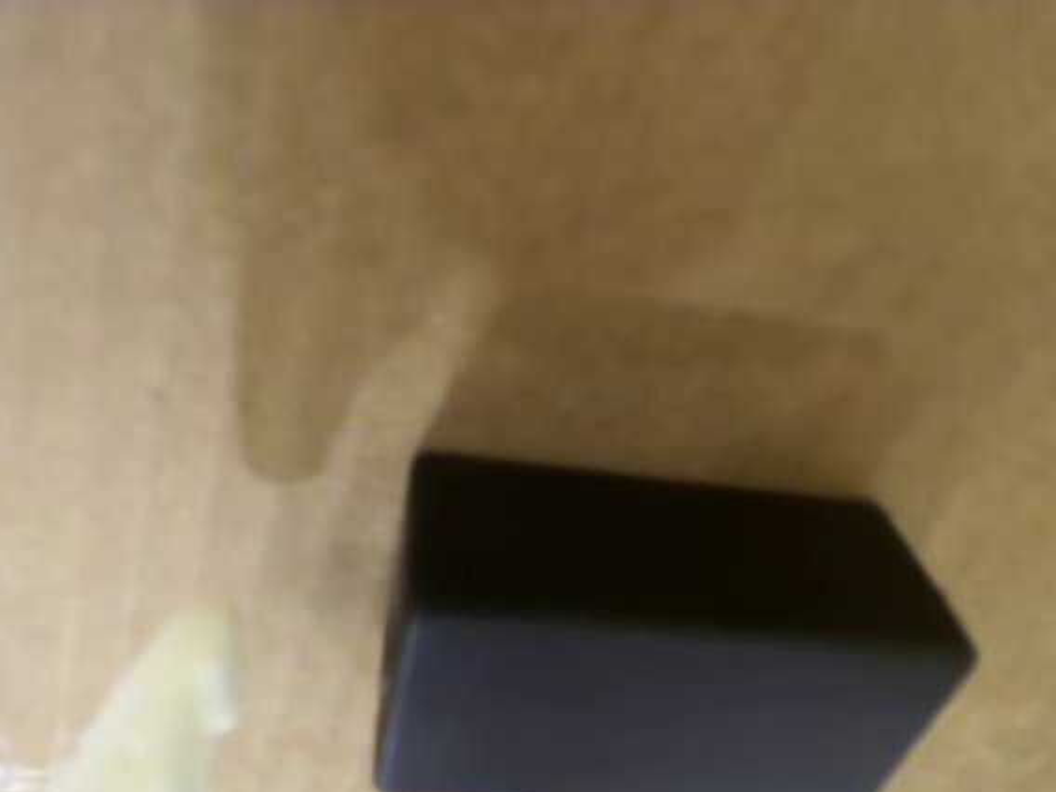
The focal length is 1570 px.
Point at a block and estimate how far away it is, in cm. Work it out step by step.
Pixel: (668, 653)
Edges: (393, 621), (956, 686)
Apparent size = √((956 - 393)² + (686 - 621)²) = 567 px
Real size ≈ 3.6 cm
Depth = focal length · real size / apparent size = 1570 · 3.6 / 567 = 10.0 cm
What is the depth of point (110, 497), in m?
0.11
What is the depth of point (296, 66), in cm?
8.7
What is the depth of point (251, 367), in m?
0.10
